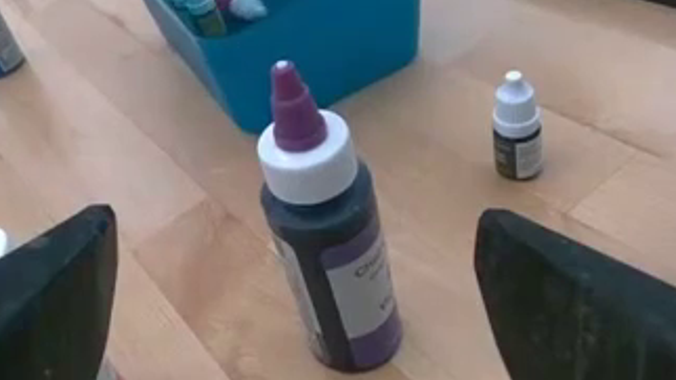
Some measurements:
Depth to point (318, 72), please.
34.4 cm.
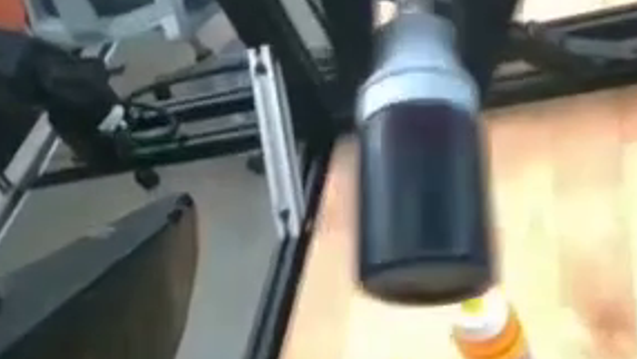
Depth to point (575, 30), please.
54.8 cm.
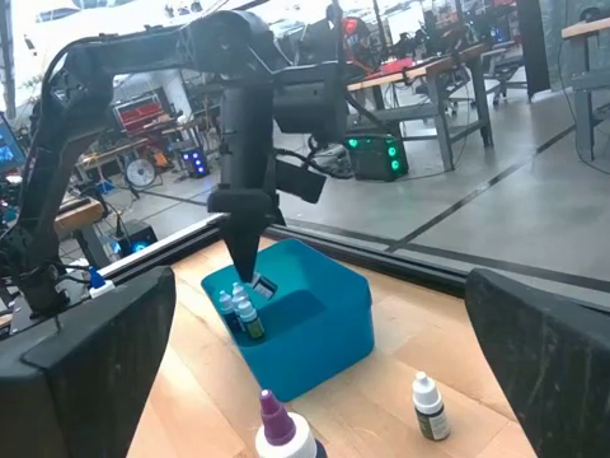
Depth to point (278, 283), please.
51.1 cm.
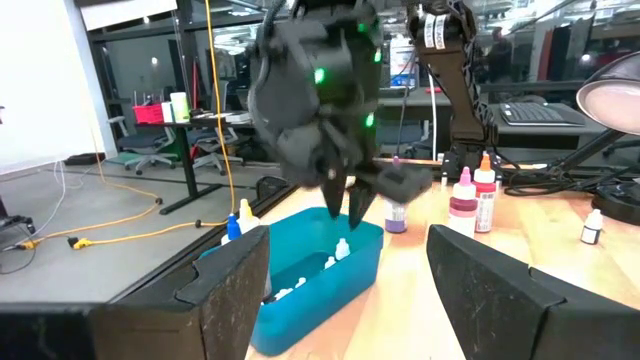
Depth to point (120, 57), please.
426.7 cm.
